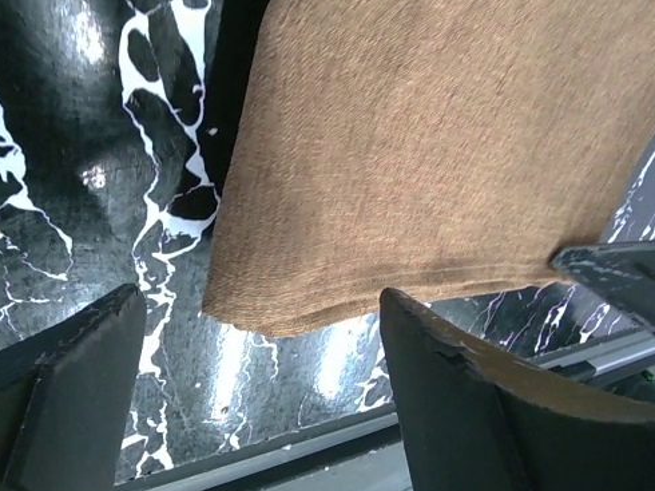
Q1. how far is the olive-brown soft cloth napkin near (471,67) off the gripper centerline, left or right (centimeters)? Roughly is fine.
A1. right: 7

Q2. How far must the jaws travel forward to reach the level of the olive-brown soft cloth napkin (centimeters)? Roughly is fine.
A2. 8

